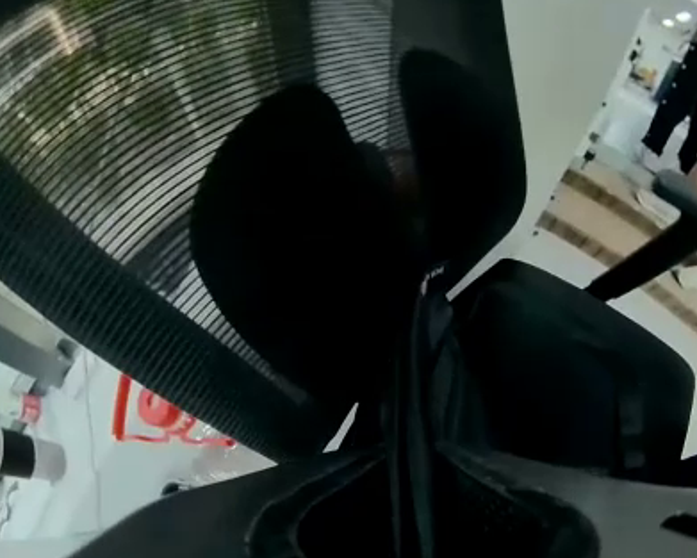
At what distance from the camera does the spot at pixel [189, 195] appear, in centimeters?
around 12.7 centimeters
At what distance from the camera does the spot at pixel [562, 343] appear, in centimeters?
around 30.9 centimeters
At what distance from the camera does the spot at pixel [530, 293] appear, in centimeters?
around 37.1 centimeters
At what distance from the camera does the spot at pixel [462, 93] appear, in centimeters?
around 21.9 centimeters
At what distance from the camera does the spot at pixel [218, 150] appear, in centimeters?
around 13.0 centimeters
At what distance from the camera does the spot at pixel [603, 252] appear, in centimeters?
around 103.2 centimeters
